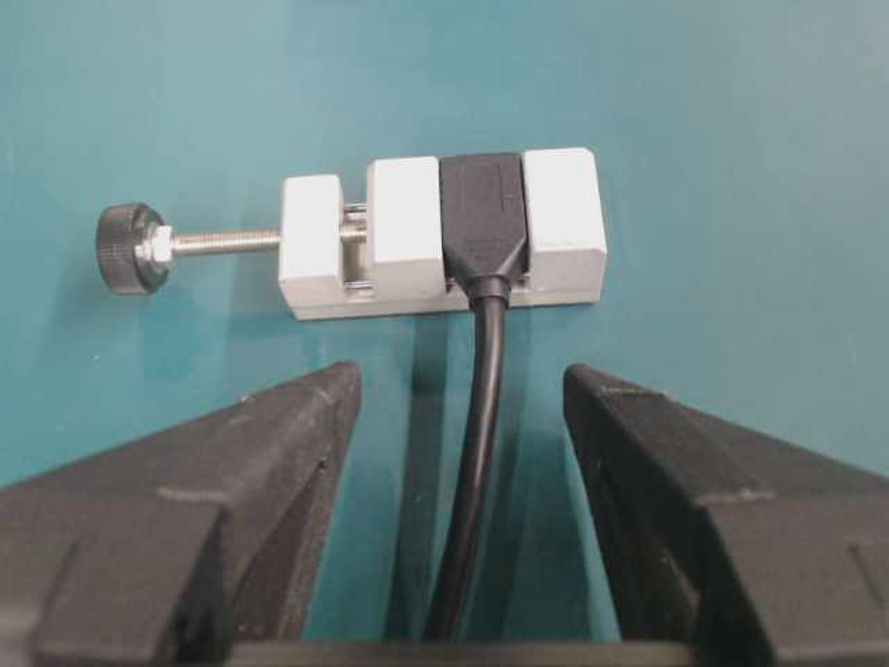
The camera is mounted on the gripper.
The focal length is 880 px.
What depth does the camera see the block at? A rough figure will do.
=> It's roughly 7 inches from the lens.
